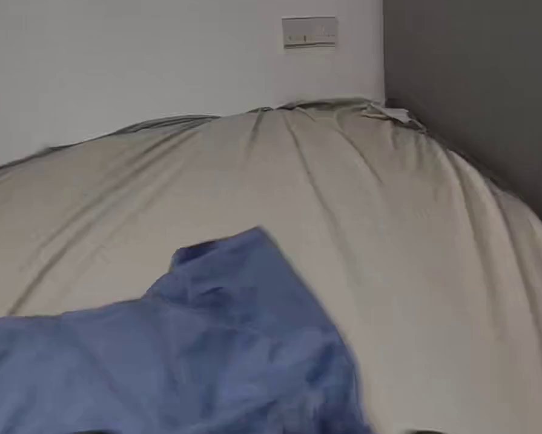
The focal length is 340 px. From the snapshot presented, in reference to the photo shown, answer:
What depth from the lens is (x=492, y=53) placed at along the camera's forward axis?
0.55 m

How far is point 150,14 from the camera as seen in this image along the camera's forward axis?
96.2 centimetres

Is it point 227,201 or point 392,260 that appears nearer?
point 392,260

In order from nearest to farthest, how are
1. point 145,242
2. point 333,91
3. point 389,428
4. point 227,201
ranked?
point 389,428
point 145,242
point 227,201
point 333,91

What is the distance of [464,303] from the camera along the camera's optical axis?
0.36m

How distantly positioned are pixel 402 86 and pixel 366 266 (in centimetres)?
76.8

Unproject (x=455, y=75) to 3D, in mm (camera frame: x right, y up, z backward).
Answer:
(421, 346, -700)

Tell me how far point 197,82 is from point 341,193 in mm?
755

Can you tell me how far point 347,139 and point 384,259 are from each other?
1.583 feet

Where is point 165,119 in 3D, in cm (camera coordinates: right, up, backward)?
(-36.3, 35.3, -115.4)

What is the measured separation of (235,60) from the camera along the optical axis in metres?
1.09

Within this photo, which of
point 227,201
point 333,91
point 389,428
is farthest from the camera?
point 333,91

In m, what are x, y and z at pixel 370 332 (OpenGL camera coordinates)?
(0.106, -0.118, -0.339)

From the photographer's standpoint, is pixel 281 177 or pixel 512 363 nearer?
pixel 512 363

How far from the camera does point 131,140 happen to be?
1.02m

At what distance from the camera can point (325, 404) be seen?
262mm

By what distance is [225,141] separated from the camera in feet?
2.90

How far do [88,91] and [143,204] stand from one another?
70.9 cm

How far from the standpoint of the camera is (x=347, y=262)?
437 mm

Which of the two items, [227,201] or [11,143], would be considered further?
[11,143]

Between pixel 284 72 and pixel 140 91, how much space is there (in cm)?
48.7

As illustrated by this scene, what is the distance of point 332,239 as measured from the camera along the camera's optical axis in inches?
18.98

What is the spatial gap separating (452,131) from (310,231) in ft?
1.69
